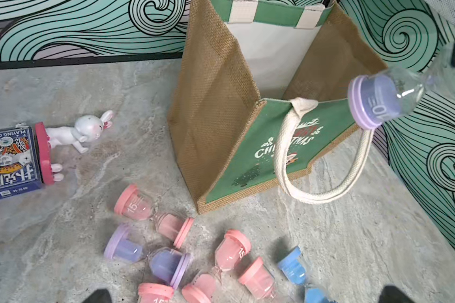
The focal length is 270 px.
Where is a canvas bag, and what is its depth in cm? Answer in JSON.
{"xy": [304, 47], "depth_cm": 45.6}
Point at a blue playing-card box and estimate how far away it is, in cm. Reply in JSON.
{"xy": [6, 149], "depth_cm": 35.6}
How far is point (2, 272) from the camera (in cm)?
30.3
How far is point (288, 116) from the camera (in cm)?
27.0
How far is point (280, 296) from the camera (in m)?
0.400
